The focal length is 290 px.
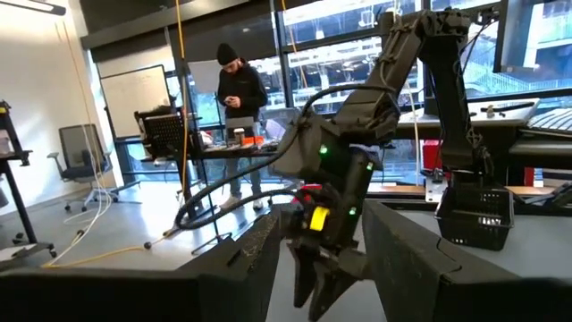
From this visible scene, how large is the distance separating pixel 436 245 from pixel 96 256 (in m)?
3.059

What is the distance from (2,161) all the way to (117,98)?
5.424 ft

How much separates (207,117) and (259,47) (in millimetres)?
1044

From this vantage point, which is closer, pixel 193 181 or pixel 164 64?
pixel 193 181

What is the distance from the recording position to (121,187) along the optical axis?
4145 millimetres

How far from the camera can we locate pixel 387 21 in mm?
1003

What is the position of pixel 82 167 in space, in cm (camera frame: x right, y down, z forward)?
(-272.0, 5.1, 378.3)

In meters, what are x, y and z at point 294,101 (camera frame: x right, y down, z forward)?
(0.070, -0.747, 3.477)

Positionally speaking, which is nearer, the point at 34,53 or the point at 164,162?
the point at 164,162

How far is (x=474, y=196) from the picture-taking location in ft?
1.922

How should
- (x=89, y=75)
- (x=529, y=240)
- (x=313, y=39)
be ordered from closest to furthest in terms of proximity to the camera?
(x=529, y=240) → (x=313, y=39) → (x=89, y=75)

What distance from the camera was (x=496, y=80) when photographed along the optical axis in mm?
2845

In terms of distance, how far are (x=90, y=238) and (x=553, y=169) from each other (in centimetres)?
350.6

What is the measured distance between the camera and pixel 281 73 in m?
3.409

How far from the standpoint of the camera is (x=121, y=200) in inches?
153.15

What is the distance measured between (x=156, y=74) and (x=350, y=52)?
2314 millimetres

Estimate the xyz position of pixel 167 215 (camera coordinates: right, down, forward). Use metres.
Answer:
(-1.364, 0.577, 3.248)

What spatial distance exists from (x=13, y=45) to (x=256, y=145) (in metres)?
3.334

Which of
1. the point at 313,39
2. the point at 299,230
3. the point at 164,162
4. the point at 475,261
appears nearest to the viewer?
the point at 475,261

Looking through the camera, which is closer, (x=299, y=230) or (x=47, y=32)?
(x=299, y=230)

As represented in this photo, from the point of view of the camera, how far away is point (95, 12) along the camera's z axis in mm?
3720

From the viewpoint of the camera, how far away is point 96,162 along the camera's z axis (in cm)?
380.3

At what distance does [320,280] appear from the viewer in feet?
1.091
